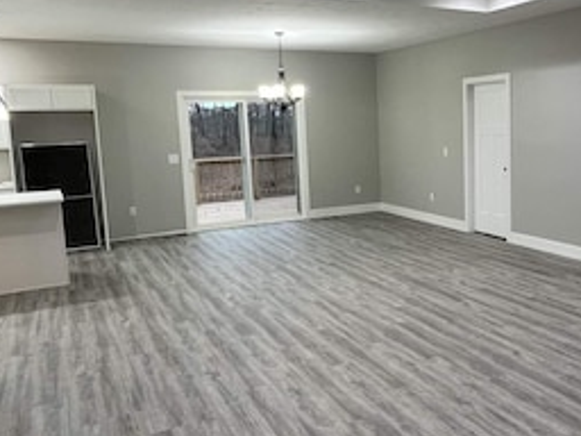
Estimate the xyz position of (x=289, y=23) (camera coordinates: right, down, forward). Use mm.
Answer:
(58, -2215, 6769)

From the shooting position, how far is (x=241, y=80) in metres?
8.83

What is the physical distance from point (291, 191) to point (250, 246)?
2.90 meters

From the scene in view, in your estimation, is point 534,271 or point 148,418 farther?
point 534,271

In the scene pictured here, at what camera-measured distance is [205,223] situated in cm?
937

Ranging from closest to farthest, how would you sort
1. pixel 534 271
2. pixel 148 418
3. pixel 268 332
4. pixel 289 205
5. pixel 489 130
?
1. pixel 148 418
2. pixel 268 332
3. pixel 534 271
4. pixel 489 130
5. pixel 289 205

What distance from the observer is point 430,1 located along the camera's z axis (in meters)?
5.68

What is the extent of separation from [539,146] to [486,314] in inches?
107

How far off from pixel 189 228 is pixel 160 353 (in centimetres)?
461

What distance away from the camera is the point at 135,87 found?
27.8 feet

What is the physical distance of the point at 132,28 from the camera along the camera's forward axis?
7123 millimetres

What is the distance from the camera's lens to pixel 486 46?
693cm

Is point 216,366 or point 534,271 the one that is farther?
point 534,271

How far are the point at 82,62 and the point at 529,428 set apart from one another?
7259 millimetres

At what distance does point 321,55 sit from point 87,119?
342cm

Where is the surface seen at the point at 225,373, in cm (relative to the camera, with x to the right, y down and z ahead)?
(-34, 96, 388)

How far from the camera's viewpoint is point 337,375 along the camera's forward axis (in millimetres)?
3659

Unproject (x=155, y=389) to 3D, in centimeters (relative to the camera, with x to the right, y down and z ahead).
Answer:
(-73, 100, 378)

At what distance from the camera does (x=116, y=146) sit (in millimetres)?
8498

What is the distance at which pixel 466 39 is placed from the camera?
7310mm

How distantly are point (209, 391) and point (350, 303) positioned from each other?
1729 millimetres

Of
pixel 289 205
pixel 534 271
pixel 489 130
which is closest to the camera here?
pixel 534 271

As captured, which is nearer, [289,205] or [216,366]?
[216,366]
